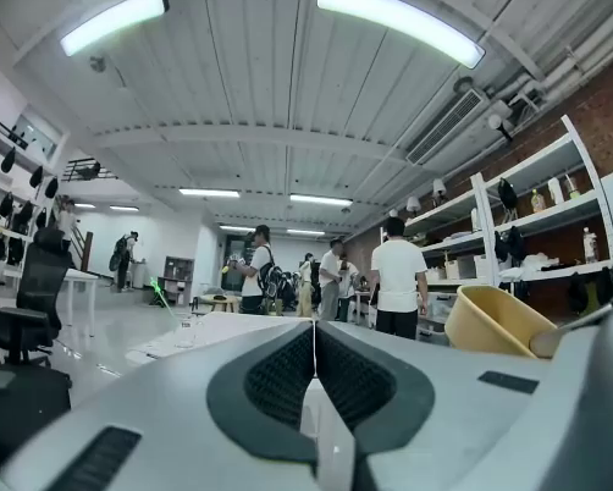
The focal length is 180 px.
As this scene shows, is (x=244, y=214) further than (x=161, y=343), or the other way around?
(x=244, y=214)

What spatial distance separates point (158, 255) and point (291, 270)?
4057 mm

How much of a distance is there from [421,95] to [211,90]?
242.5 cm

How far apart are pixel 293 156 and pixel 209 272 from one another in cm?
449.3

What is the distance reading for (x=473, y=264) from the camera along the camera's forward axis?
153.6 centimetres

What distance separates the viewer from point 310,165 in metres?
3.15

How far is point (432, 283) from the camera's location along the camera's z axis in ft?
6.70

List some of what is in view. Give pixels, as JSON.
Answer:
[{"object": "container", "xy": [496, 323]}]

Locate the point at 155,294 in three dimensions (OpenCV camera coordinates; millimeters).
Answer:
(-4204, 1434, 4328)

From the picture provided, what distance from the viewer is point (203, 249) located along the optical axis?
204.13 inches

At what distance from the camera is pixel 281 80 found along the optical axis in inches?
59.76

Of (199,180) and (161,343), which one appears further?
(199,180)

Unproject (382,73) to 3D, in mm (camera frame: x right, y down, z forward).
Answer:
(759, -1732, 1329)

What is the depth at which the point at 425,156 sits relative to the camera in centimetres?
215.2

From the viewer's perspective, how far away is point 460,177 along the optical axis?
7.312 ft

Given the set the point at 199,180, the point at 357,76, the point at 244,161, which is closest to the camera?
the point at 357,76

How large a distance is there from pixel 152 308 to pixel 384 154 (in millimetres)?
6019

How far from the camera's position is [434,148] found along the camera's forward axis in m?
1.92
